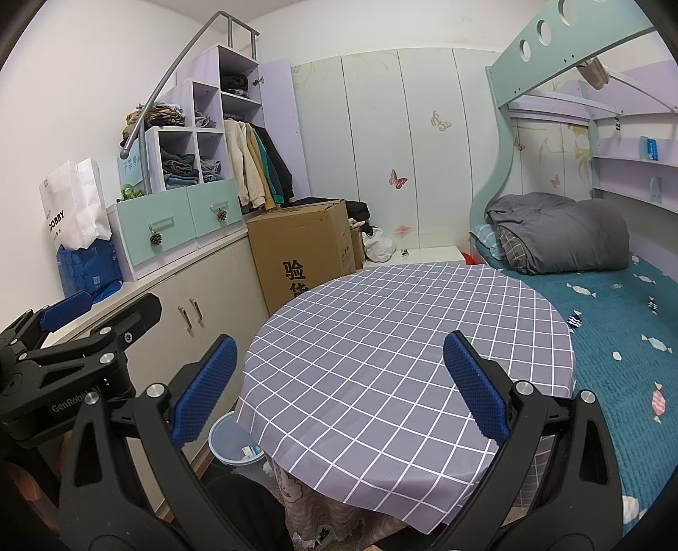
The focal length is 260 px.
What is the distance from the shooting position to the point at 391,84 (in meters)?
1.471

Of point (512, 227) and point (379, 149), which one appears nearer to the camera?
point (512, 227)

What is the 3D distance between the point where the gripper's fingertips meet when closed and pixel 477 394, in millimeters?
73

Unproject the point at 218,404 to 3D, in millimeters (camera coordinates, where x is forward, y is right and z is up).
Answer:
(945, -543, -636)

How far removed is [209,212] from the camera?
1.139 metres

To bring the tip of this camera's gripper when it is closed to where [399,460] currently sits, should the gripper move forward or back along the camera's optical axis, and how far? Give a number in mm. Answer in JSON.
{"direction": "forward", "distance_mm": 69}

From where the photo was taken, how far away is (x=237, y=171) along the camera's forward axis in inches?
51.26

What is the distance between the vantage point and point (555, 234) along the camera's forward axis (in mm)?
946

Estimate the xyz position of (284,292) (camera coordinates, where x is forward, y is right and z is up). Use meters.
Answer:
(1.336, -0.291, -0.160)

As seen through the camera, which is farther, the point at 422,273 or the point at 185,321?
the point at 185,321

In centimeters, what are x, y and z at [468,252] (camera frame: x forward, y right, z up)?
(172.9, 92.1, 6.5)

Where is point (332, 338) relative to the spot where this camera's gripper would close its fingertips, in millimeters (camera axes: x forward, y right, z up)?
(304, -14, -94)

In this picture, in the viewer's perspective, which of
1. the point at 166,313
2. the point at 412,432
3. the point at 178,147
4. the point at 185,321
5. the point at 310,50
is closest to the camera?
the point at 412,432

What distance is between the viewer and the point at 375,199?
5.847 ft

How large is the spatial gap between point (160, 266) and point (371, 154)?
144.5 cm

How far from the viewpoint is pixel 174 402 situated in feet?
0.202

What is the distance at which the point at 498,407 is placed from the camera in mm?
60

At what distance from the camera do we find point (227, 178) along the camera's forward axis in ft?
4.336

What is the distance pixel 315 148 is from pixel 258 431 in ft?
5.882

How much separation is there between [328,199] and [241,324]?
1.006 m

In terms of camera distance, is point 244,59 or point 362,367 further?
point 244,59

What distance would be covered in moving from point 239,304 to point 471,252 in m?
1.522

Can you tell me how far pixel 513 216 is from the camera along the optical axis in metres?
1.214

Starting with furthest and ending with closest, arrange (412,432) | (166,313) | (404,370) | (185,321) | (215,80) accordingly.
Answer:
(215,80) → (185,321) → (166,313) → (404,370) → (412,432)

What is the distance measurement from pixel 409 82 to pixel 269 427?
75.97 inches

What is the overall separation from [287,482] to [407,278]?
0.503 meters

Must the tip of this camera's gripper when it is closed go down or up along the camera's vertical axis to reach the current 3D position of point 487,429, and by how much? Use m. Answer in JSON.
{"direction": "down", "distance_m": 0.019}
